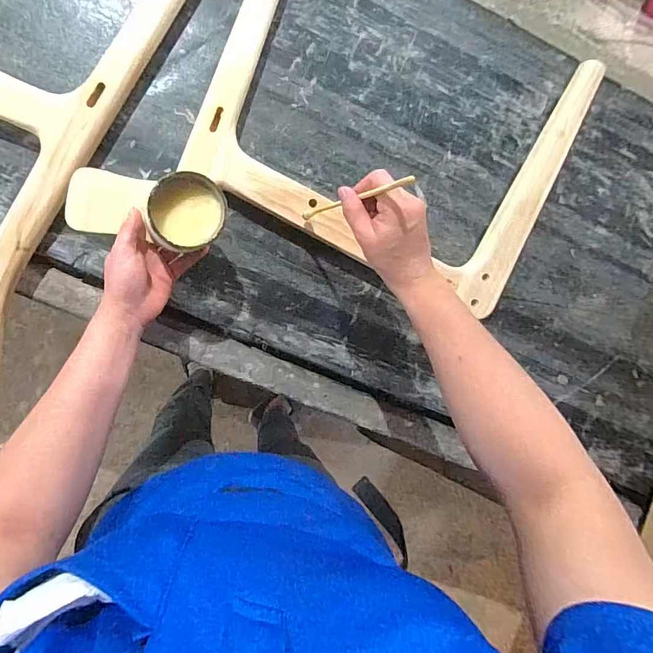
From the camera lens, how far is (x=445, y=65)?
598 mm

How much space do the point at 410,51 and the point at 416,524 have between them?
1.363 m

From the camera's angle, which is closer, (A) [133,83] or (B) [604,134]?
(A) [133,83]

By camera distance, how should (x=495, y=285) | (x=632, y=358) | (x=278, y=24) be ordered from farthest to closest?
1. (x=632, y=358)
2. (x=495, y=285)
3. (x=278, y=24)

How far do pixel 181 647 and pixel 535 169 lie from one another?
67.0 centimetres

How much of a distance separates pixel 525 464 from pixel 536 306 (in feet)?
1.294

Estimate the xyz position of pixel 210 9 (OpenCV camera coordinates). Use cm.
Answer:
(-15.5, -42.7, 49.7)

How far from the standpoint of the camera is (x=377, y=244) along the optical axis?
40.7 centimetres

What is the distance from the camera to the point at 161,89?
49.6 centimetres

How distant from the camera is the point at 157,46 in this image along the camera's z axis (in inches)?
18.91

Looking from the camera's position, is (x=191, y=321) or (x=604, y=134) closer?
(x=191, y=321)

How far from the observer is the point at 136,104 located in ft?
1.605

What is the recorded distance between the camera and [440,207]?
0.626m

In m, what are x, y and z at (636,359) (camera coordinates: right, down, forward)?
(0.476, 0.040, 0.754)

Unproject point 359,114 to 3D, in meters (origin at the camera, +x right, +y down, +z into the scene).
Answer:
(0.045, -0.305, 0.576)

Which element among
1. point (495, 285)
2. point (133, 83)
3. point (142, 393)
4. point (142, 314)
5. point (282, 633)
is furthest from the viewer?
point (142, 393)

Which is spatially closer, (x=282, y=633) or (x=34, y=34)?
(x=282, y=633)

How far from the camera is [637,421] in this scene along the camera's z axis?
76.3 centimetres

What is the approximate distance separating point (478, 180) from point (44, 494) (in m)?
0.647

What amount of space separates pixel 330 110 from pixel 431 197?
19.2 centimetres

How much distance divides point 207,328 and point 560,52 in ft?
2.206

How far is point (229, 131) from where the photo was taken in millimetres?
500

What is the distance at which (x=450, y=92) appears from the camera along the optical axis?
1.990 feet
